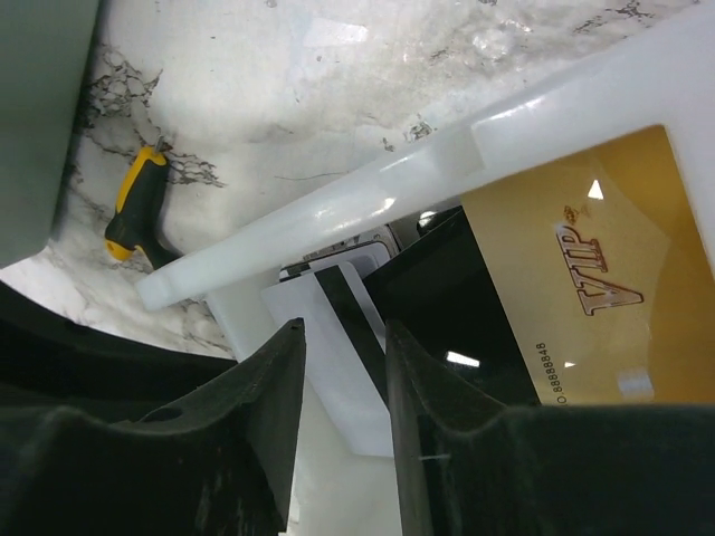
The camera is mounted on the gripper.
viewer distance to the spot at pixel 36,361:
161 millimeters.
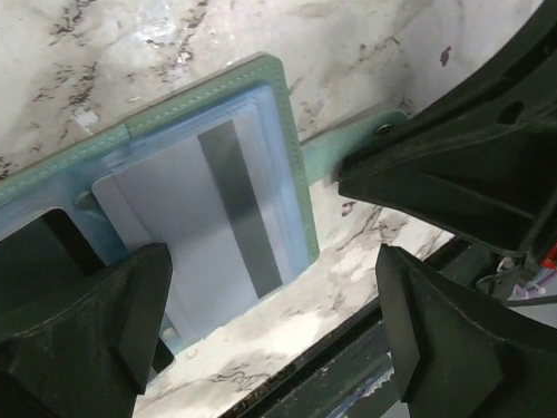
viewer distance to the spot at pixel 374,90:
195 millimeters.
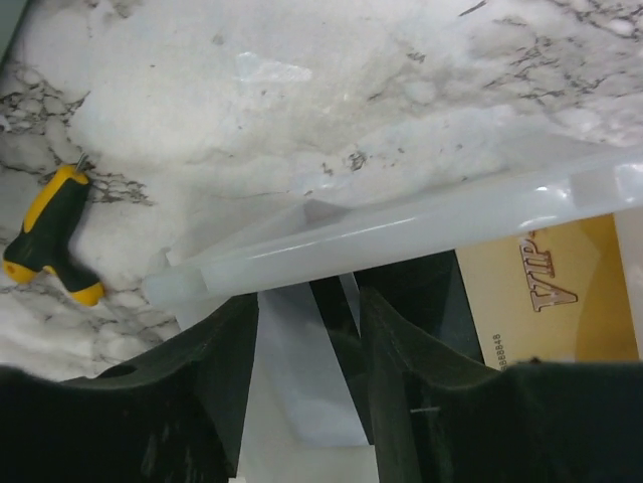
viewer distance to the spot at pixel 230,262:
113 millimeters.
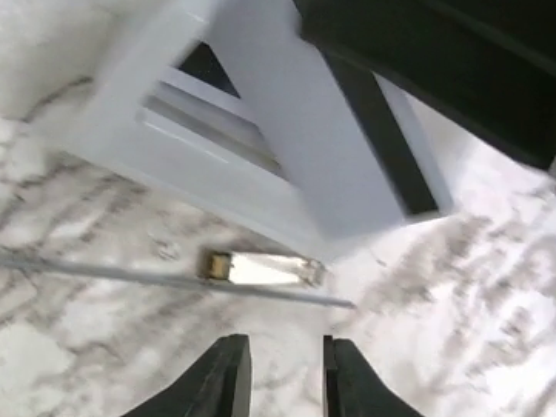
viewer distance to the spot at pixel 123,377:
244 millimeters.
